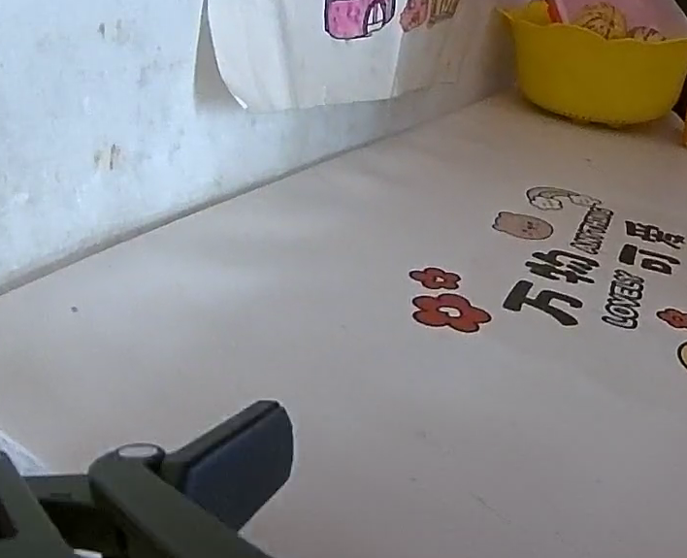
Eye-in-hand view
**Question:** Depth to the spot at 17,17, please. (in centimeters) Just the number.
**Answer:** 21.5

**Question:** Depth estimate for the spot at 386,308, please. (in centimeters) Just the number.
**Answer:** 27.6

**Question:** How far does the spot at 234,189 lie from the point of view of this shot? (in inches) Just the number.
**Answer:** 14.7

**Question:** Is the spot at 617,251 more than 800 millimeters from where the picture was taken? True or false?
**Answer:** False.

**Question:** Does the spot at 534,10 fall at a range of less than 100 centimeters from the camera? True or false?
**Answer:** True.

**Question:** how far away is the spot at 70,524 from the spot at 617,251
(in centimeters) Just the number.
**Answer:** 33.2

